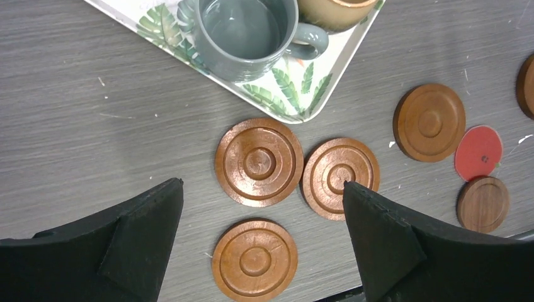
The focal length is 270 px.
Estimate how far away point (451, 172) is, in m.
0.399
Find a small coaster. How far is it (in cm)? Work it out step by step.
Position in the image: (254, 254)
Edges: (212, 260), (297, 260)
Size in the image = 297 - 212 = 85 px
True size: about 10.9 cm
Depth = focal length * true size / size in the image = 270 * 10.9 / 85 = 34.6 cm
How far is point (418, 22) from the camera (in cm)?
36.6
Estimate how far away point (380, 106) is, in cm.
36.6
